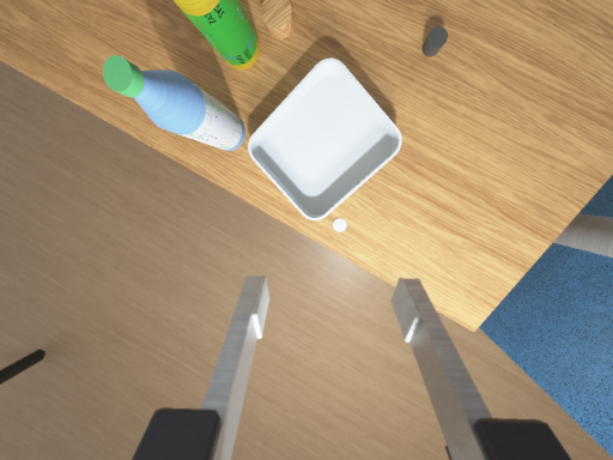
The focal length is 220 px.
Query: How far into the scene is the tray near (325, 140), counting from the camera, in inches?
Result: about 15.2 inches
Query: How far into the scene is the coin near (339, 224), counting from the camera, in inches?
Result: about 16.2 inches
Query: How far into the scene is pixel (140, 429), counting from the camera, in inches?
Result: about 60.9 inches
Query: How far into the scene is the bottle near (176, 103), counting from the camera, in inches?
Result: about 9.7 inches
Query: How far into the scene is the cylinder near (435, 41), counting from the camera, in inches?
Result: about 12.7 inches
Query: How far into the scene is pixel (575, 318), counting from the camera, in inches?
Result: about 14.5 inches
